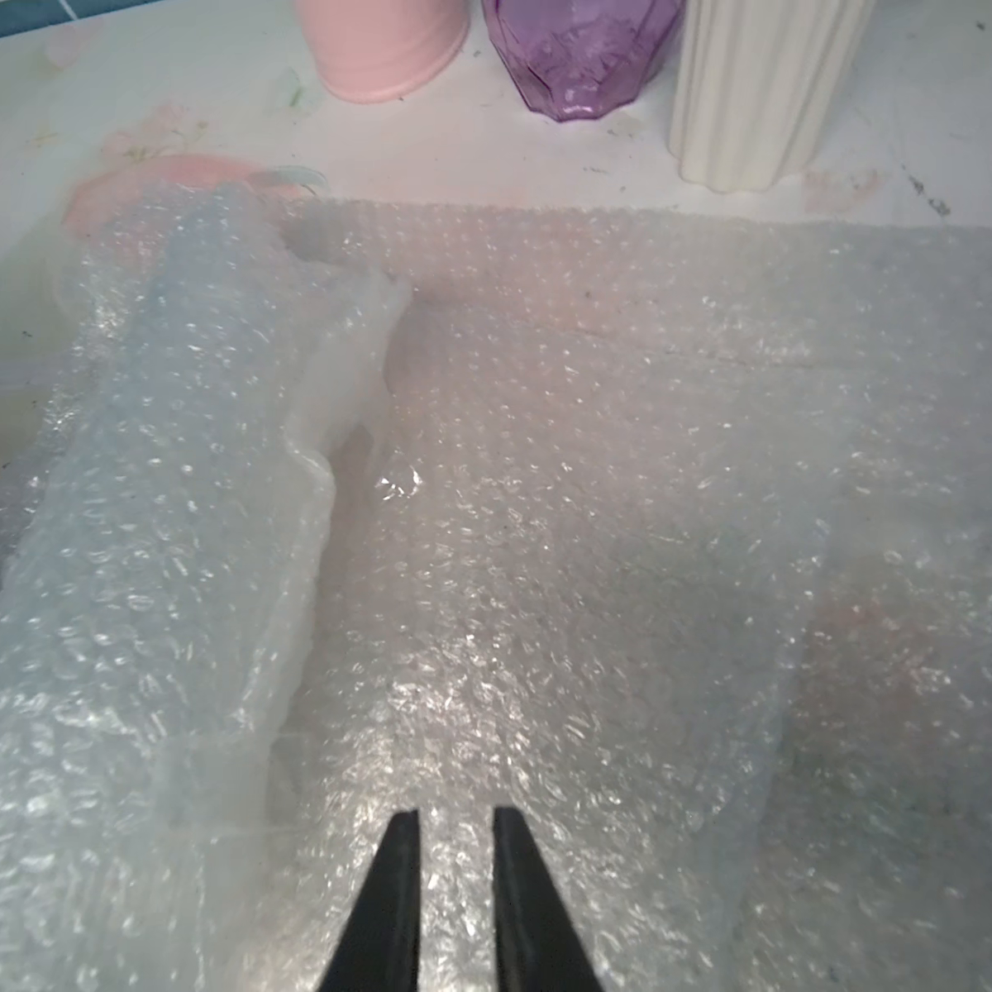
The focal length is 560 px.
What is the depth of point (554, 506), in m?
0.209
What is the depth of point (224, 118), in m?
0.342
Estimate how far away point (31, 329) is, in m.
0.320
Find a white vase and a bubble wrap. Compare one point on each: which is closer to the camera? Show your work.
White vase: pixel (767, 53), depth ≈ 19.0 cm
Bubble wrap: pixel (62, 859), depth ≈ 12.8 cm
Comparison: 12.8 < 19.0
Closer to the camera: bubble wrap
